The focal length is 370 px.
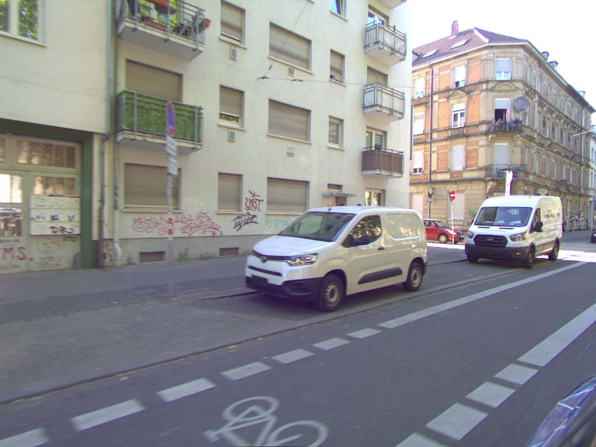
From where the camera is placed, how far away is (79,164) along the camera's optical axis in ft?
30.7

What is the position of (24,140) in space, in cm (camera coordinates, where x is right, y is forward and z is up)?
(-662, 849, 194)

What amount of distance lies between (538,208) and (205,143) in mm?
11577

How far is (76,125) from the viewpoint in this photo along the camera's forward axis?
345 inches

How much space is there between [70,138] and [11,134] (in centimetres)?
125

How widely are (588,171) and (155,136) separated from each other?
5548cm

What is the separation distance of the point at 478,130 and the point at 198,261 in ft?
94.2

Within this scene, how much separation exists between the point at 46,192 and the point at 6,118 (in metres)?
1.84

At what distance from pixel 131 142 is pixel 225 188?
3384mm

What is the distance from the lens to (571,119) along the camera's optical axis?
136ft

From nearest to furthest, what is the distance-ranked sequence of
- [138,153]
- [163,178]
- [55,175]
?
[55,175] < [138,153] < [163,178]

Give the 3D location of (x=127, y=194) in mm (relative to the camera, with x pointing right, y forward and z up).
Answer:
(-4763, 9976, 772)

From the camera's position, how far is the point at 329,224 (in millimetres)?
8599

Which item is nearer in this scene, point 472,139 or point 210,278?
point 210,278

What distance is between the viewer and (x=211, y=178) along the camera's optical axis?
459 inches

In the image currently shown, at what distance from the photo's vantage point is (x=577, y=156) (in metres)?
44.2

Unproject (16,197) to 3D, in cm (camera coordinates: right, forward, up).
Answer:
(-677, 845, 61)

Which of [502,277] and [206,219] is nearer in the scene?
[502,277]

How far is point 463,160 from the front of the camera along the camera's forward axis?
108 ft

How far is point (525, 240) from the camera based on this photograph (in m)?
12.6

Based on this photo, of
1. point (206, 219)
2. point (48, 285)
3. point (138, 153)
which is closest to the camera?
point (48, 285)

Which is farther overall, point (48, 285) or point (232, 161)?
point (232, 161)

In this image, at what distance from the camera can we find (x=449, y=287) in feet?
29.1
